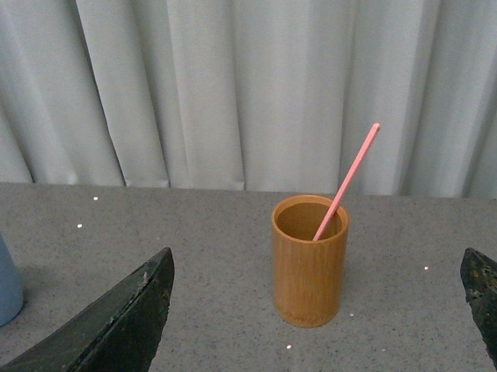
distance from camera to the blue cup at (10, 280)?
Around 0.397 m.

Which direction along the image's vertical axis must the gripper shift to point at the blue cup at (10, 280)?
Down.

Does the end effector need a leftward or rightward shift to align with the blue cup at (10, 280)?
Left.

